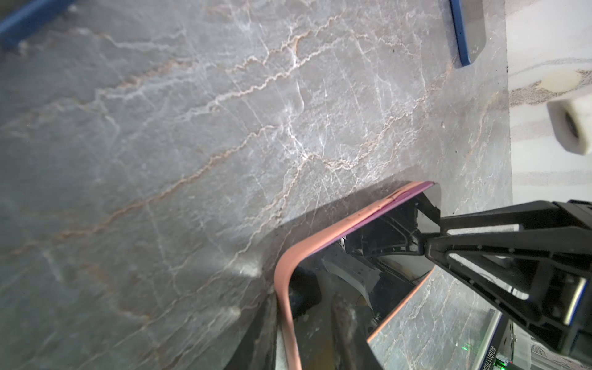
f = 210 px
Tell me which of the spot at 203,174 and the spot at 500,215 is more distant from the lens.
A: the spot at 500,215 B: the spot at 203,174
A
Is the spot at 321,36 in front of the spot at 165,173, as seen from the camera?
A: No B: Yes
A
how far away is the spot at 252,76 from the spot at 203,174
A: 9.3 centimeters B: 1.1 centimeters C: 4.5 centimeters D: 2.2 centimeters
C
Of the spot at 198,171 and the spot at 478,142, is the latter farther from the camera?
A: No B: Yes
B
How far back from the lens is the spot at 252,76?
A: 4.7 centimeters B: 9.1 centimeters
B
